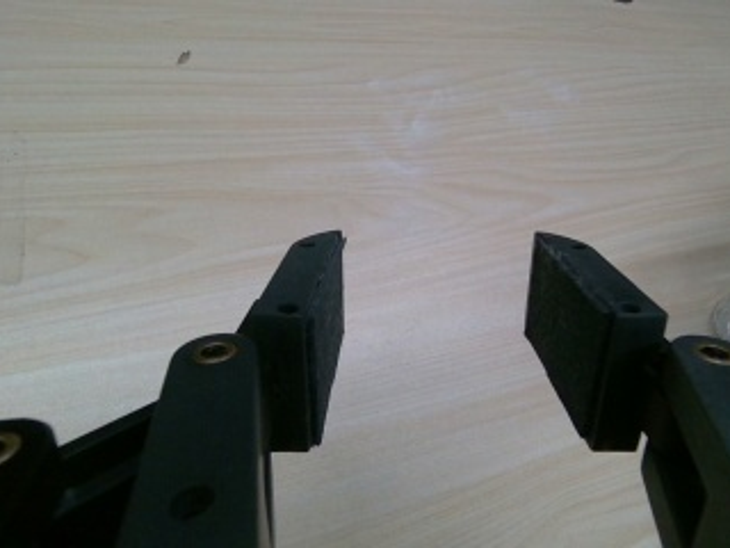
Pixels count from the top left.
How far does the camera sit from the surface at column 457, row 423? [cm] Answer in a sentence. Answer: The depth of the surface at column 457, row 423 is 19.7 cm.
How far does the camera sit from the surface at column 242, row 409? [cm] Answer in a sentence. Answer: The depth of the surface at column 242, row 409 is 6.4 cm.
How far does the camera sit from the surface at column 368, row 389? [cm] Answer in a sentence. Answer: The depth of the surface at column 368, row 389 is 20.0 cm.
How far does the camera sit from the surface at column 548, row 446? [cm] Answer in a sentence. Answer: The depth of the surface at column 548, row 446 is 19.7 cm.
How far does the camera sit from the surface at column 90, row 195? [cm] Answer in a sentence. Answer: The depth of the surface at column 90, row 195 is 23.5 cm.
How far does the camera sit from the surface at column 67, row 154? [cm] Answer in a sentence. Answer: The depth of the surface at column 67, row 154 is 24.7 cm.
